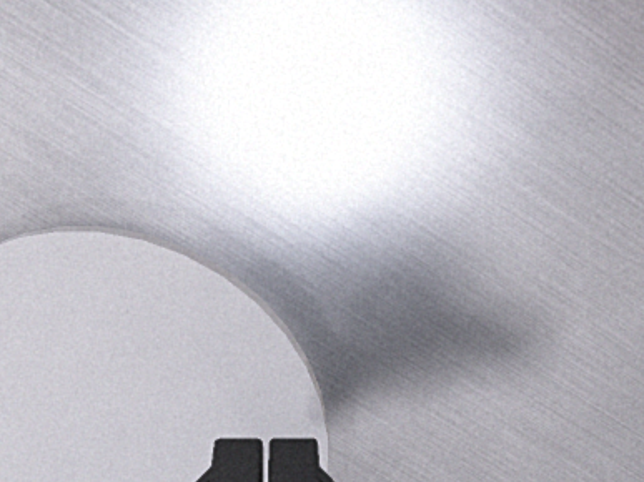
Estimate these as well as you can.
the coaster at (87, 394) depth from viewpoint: 14.8 cm
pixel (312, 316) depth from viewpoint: 14.4 cm
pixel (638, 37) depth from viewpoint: 12.4 cm
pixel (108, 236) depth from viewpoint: 13.6 cm
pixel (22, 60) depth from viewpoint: 13.0 cm
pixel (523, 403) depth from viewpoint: 14.8 cm
